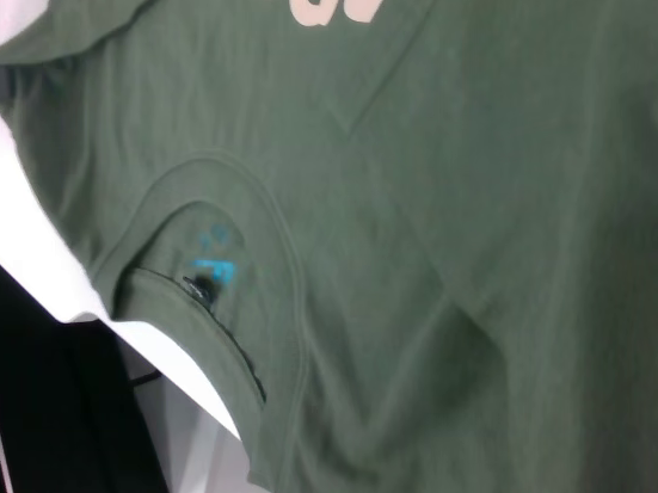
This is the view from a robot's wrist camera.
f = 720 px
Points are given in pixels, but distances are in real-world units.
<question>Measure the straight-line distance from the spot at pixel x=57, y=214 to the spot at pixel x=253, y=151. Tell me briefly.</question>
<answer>18.3 cm</answer>
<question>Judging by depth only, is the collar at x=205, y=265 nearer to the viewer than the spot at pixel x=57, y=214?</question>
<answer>yes</answer>
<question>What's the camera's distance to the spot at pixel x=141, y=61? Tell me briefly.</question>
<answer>Around 39.0 cm.</answer>
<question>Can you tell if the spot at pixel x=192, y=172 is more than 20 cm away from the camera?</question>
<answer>yes</answer>
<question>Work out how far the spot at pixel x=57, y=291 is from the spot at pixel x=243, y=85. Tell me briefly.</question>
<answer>Close to 25.0 cm.</answer>
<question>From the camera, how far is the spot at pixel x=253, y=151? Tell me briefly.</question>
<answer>Around 31.0 cm.</answer>
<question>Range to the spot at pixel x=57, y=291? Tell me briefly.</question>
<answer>The depth is 49.4 cm.</answer>
